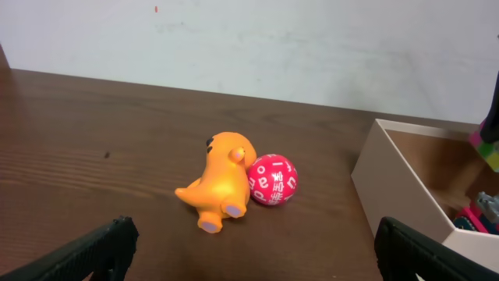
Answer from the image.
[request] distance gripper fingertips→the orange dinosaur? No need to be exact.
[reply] About 163 millimeters.
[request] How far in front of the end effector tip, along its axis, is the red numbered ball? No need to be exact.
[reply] About 174 millimeters.
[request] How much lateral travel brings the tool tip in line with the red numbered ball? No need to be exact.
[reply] 25 millimeters right.
